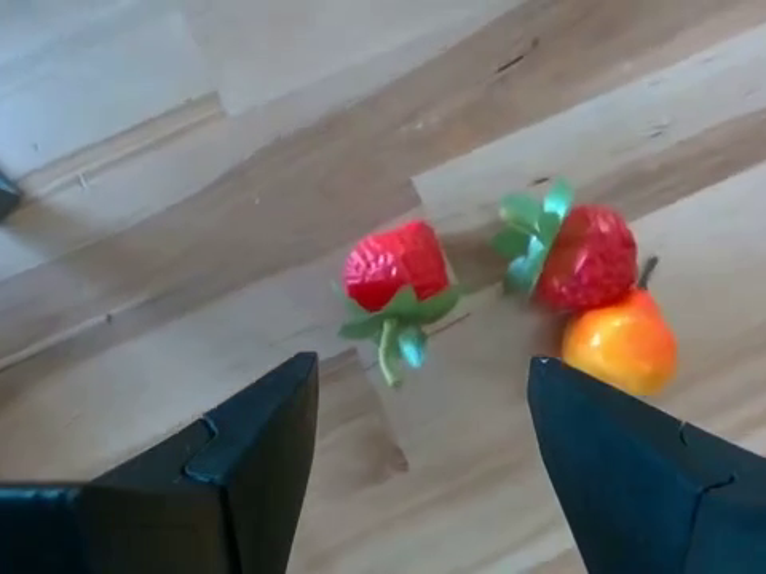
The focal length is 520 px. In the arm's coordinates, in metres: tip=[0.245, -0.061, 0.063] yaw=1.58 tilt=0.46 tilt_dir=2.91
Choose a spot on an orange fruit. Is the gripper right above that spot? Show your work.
Orange fruit: at (619, 346)
Where the gripper would land: (395, 371)
Gap right in the image ≈ 0.061 m
Gap up in the image ≈ 0.007 m
Image right, in the arm's axes = (cos(yaw), sin(yaw)) = (cos(1.58), sin(1.58)) = (-0.009, 1.000)
Image up, in the arm's axes = (-sin(yaw), cos(yaw)) = (-1.000, -0.009)
Move = gap right · image right + gap up · image up = 0.061 · (-0.009, 1.000) + 0.007 · (-1.000, -0.009) = (-0.008, 0.061) m
New position = tip + move = (0.245, -0.061) + (-0.008, 0.061) = (0.237, 0.000) m
Length of the move = √((-0.008)² + 0.061²) = 0.062 m
Lined up (within 0.02 m)? 0.062 ≥ 0.02, so no
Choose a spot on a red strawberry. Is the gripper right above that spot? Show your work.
Red strawberry: at (396, 267)
Where the gripper would land: (395, 371)
Gap right in the image ≈ -0.001 m
Gap up in the image ≈ 0.029 m
Image right, in the arm's axes = (cos(yaw), sin(yaw)) = (cos(1.58), sin(1.58)) = (-0.009, 1.000)
Image up, in the arm's axes = (-sin(yaw), cos(yaw)) = (-1.000, -0.009)
Move = gap right · image right + gap up · image up = -0.001 · (-0.009, 1.000) + 0.029 · (-1.000, -0.009) = (-0.029, -0.001) m
New position = tip + move = (0.245, -0.061) + (-0.029, -0.001) = (0.216, -0.062) m
Length of the move = √((-0.029)² + (-0.001)²) = 0.029 m
Lined up (within 0.02 m)? 0.029 ≥ 0.02, so no
